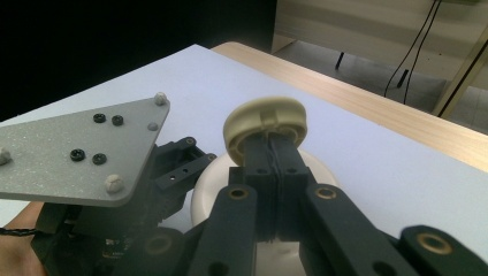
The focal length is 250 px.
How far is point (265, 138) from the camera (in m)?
0.098
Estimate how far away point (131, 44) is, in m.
0.759
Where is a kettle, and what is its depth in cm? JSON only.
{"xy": [207, 194], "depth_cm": 10.6}
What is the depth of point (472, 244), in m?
0.212
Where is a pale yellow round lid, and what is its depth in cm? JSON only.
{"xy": [265, 123], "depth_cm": 9.8}
